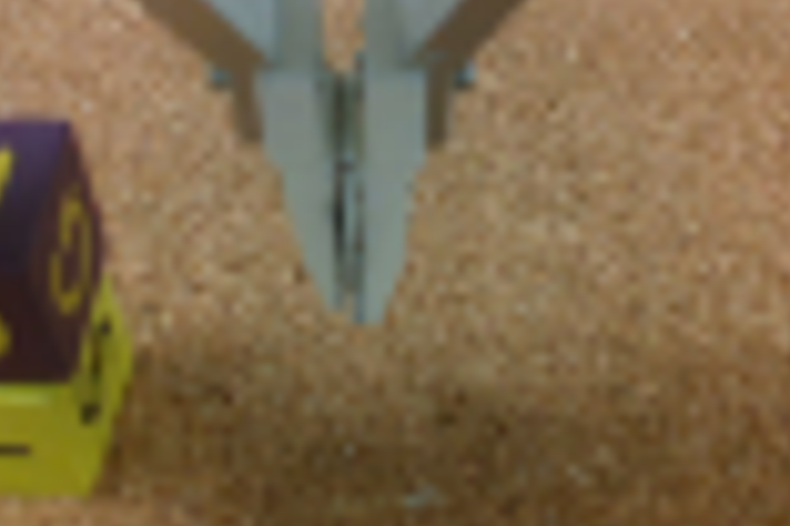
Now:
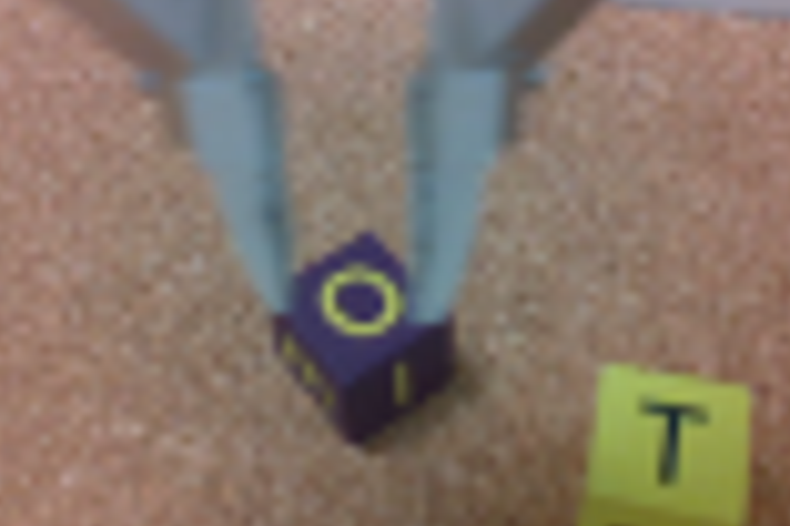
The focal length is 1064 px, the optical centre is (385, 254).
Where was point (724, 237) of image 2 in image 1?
[179, 132]
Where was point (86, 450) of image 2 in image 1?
out of view
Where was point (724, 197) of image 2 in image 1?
[187, 94]
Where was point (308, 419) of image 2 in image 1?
out of view
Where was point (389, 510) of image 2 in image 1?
out of view
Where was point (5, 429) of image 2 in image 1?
out of view
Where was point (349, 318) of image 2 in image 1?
out of view
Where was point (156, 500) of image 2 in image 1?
out of view
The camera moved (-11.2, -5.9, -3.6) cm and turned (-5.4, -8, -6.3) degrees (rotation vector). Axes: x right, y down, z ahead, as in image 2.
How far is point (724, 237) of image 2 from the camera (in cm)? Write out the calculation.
Same point in image 1: (179, 132)
Lens distortion: small
With the camera's turn undone = (179, 132) rotated by (5.4, 8, 6.3) degrees = (348, 18)
Parallax in x = 348 − 724 = -376 px
Pixels from centre = 348 − 385 = -37 px
Depth = (focal length × move right − pixels from centre × move ahead) ÷ parallax = (1064 × (-11.2) − (-37) × (-3.6)) ÷ (-376) = (-11916.8 − 133.2) ÷ (-376) = -12050 ÷ (-376) = 32.0 cm
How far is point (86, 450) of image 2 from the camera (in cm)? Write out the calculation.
Same point in image 1: out of view, so can't triangulate
Depth ≈ 29.1 cm
